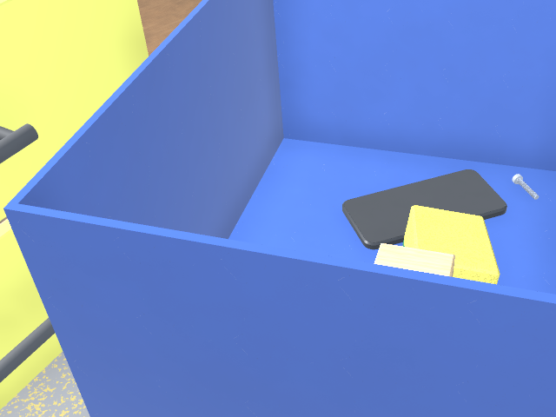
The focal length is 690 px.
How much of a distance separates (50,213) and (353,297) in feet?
0.495

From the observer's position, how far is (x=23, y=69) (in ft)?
1.411

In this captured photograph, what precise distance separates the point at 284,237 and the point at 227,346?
0.936ft

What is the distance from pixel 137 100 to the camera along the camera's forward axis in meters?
0.442

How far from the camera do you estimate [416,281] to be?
0.285 meters

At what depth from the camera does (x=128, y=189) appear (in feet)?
1.466

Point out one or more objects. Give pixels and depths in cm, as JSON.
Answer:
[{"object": "bolt", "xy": [524, 185], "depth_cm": 65.9}, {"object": "phone", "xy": [439, 192], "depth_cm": 65.7}]

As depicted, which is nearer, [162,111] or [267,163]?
[162,111]

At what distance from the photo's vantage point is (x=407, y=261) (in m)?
0.455

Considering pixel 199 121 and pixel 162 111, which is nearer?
pixel 162 111

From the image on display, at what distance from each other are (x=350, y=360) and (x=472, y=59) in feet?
1.305

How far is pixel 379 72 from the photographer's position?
2.213ft

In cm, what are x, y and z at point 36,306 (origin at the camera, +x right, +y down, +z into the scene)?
(-17.5, 7.1, 50.2)

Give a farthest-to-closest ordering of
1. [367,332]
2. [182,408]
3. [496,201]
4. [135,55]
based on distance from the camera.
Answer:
1. [496,201]
2. [135,55]
3. [182,408]
4. [367,332]

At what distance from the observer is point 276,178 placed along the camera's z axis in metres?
0.706

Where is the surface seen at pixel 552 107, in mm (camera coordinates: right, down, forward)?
(254, -94, 642)

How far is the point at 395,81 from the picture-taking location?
67.5 centimetres

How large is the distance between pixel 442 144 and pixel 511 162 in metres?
0.069
